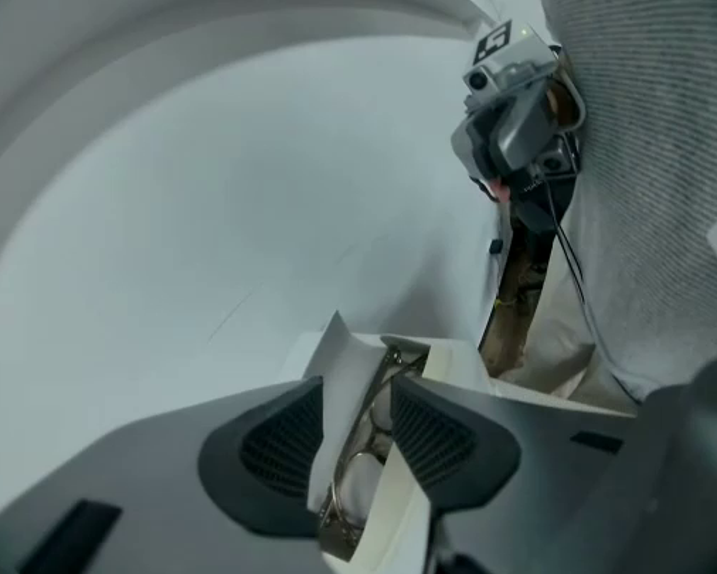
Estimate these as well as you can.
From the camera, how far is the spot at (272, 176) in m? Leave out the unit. 0.25
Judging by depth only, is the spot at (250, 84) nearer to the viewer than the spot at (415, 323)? yes
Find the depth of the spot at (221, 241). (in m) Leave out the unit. 0.23
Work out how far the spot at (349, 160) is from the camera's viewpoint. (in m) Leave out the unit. 0.33
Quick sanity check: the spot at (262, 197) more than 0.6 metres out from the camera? no
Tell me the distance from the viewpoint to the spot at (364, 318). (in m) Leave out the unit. 0.42
